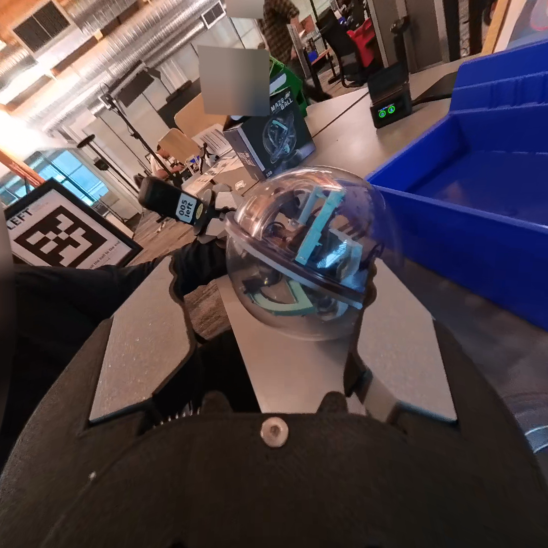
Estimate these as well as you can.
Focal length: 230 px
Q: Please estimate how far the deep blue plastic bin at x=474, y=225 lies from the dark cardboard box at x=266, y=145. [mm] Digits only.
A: 573
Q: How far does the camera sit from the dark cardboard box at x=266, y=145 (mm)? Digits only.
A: 601
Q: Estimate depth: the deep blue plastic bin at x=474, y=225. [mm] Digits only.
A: 139
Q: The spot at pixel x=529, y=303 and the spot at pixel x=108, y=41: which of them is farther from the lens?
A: spot at pixel x=108, y=41
